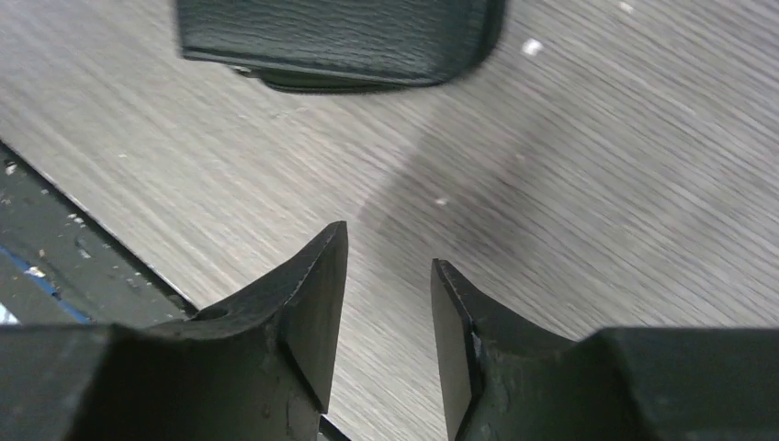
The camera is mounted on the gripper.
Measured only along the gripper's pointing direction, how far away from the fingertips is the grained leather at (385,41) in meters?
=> Approximately 0.042 m.
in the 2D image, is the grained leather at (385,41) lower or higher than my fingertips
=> Higher.
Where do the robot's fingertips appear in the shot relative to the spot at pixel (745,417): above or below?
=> Above.
